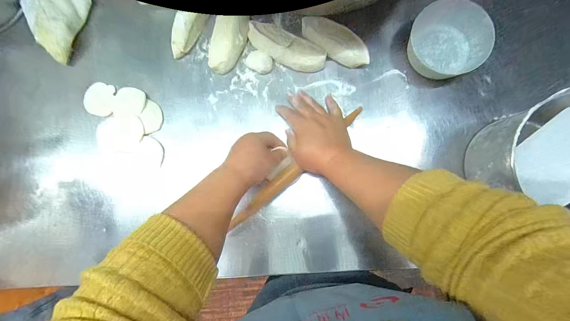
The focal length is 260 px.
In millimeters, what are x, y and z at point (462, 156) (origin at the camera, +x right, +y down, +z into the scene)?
(282, -7, 409)

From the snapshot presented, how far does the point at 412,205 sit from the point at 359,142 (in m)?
0.195

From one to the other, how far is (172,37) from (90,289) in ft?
1.310

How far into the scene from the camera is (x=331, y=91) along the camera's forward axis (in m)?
0.434

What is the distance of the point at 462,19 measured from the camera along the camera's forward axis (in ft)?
1.311

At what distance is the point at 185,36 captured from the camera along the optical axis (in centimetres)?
44.2

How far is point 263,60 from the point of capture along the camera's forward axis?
0.441 meters

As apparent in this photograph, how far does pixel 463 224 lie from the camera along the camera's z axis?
0.207m

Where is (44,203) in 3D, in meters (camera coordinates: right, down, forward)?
(-0.421, 0.076, 0.452)

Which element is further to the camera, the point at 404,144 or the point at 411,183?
the point at 404,144

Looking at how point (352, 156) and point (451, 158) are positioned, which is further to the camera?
point (451, 158)

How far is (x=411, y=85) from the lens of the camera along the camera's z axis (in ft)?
1.396

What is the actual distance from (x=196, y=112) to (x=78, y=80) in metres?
0.233

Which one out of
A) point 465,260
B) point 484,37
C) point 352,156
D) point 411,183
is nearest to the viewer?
point 465,260

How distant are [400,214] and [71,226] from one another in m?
0.524

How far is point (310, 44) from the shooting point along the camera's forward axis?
1.403 feet

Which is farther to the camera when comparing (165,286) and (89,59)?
(89,59)

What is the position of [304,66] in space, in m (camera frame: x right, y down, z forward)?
(0.033, -0.155, 0.424)

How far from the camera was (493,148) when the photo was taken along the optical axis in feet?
1.124

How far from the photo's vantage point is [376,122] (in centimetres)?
43.3

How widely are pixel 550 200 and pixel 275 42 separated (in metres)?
0.475

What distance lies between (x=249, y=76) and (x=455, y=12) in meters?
0.342

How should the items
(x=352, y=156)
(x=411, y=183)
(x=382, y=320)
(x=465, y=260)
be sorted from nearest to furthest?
(x=382, y=320) < (x=465, y=260) < (x=411, y=183) < (x=352, y=156)
